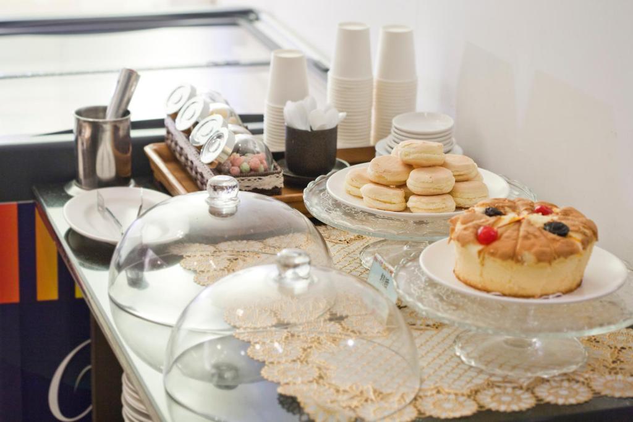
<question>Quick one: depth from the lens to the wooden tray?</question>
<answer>2.09 m</answer>
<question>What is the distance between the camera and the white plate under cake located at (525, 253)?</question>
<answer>1.53 m</answer>
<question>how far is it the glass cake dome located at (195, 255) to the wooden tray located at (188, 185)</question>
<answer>0.40 m</answer>
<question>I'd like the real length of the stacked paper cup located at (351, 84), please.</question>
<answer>0.21 m</answer>
